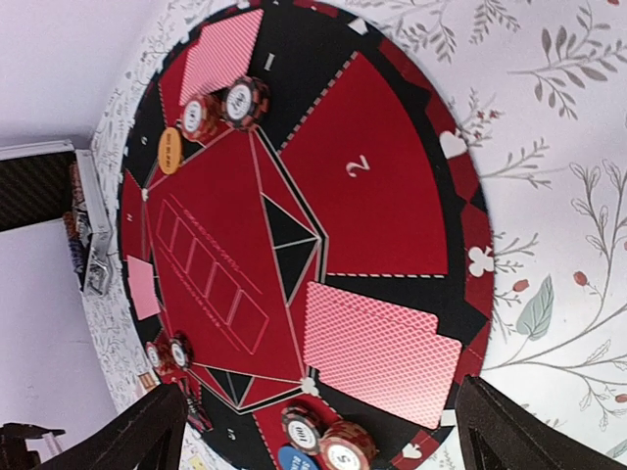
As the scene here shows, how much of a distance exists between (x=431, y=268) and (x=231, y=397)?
237 mm

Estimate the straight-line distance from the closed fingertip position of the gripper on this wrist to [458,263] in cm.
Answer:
10.2

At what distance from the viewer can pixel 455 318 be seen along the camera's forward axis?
159 millimetres

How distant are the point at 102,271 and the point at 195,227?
0.348 m

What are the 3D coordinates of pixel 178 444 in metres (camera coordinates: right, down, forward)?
(-0.046, 0.071, 0.091)

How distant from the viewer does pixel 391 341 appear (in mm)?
183

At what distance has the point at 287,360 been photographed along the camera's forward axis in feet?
0.781

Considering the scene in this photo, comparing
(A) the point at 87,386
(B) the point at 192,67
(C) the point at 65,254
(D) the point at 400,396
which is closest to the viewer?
(D) the point at 400,396

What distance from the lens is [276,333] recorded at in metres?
0.242

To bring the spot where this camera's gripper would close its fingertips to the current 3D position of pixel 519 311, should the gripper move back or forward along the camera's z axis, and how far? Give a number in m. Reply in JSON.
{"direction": "forward", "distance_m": 0.046}

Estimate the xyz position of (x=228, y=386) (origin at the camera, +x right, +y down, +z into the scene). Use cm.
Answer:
(-8.4, 14.8, 29.4)

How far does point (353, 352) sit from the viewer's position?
20.0 cm

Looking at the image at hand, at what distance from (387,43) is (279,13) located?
10.0cm

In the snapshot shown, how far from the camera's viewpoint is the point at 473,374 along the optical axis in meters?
0.154

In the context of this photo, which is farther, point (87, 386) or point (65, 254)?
point (65, 254)

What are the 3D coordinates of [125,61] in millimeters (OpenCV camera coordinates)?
(-296, -269, 416)

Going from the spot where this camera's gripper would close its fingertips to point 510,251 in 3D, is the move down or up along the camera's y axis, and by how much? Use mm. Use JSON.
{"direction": "up", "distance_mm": 44}

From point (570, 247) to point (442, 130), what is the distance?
85mm

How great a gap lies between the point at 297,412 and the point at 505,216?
7.74 inches

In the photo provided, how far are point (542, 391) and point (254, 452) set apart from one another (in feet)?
0.903

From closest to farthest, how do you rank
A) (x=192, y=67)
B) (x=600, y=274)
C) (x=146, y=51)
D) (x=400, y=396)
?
(x=600, y=274)
(x=400, y=396)
(x=192, y=67)
(x=146, y=51)

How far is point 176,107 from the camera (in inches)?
12.01

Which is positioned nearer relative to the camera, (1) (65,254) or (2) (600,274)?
(2) (600,274)

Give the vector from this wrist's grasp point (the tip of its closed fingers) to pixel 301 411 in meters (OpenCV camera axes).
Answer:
(-0.012, 0.081, 0.133)

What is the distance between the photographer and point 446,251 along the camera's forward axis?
0.160 metres

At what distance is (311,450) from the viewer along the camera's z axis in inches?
8.67

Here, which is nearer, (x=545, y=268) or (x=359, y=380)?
(x=545, y=268)
